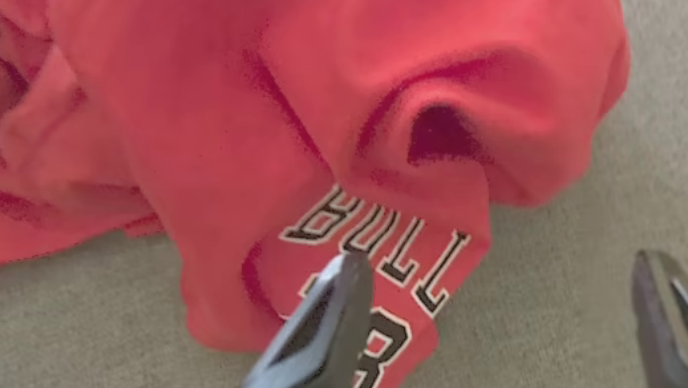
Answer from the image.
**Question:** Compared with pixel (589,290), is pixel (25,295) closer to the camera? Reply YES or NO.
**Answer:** NO

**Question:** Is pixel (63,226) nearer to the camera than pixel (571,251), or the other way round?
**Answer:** Pixel (571,251) is in front.

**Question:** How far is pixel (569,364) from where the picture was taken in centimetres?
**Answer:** The camera is 21.9 cm from pixel (569,364).

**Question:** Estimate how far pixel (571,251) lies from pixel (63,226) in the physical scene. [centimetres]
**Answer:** ~18.8 cm

